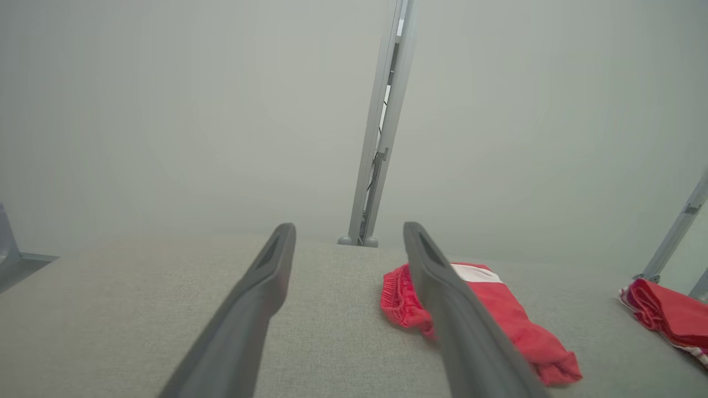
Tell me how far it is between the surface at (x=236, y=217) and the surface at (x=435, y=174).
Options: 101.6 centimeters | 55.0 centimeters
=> 55.0 centimeters
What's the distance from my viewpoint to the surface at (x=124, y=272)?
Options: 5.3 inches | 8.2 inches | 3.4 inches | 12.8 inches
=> 12.8 inches
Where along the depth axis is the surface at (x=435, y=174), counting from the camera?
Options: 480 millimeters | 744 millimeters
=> 744 millimeters
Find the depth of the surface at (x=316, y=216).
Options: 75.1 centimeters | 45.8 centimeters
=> 75.1 centimeters
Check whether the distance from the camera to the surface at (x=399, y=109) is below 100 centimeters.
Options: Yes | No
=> Yes
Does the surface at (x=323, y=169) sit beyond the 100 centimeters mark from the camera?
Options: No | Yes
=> No
